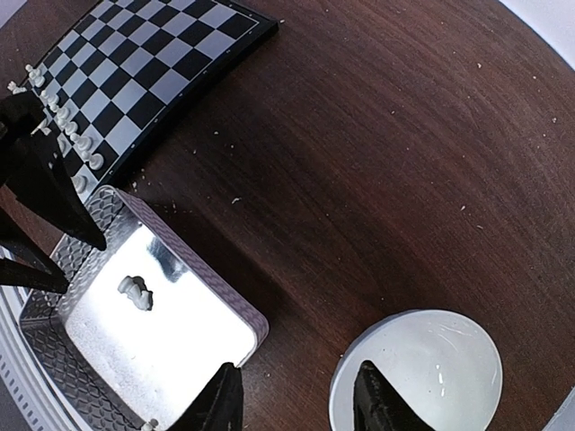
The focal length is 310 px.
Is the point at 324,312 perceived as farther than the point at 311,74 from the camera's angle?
No

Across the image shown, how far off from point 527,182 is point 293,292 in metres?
0.251

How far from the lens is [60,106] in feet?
0.877

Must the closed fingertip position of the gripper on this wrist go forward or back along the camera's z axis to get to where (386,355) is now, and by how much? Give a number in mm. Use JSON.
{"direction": "forward", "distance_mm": 85}

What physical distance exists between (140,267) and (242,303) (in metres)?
0.100

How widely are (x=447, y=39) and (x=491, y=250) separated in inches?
9.32

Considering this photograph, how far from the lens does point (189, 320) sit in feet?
0.751

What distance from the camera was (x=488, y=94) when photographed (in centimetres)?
26.1

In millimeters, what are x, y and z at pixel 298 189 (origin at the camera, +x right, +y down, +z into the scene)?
(5, -19, 249)

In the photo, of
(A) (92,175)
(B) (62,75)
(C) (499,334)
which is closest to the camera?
(C) (499,334)

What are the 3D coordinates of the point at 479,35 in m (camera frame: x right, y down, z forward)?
(0.227, -0.216, 0.278)

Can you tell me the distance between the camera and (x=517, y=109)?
0.839ft

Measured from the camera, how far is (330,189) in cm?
24.7

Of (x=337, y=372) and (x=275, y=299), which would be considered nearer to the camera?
(x=337, y=372)

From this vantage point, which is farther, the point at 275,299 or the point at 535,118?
the point at 535,118

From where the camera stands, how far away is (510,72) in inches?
10.49

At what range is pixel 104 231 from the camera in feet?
0.808

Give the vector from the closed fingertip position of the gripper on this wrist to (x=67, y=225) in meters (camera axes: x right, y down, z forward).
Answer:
(-0.118, -0.048, 0.037)

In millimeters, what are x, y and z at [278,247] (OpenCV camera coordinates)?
(-10, 27, 240)

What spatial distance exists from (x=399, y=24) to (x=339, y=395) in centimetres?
35.5

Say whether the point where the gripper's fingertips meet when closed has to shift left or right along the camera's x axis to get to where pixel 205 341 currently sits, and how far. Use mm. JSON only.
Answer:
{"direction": "left", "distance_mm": 72}

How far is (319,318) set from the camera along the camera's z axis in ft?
0.746

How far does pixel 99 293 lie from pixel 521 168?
1.389 ft

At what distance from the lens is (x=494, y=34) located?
279mm

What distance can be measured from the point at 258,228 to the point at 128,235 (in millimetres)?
120

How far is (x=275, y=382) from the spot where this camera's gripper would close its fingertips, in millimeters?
150

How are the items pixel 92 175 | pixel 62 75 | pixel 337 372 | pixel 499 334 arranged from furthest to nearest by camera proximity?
pixel 62 75, pixel 92 175, pixel 499 334, pixel 337 372
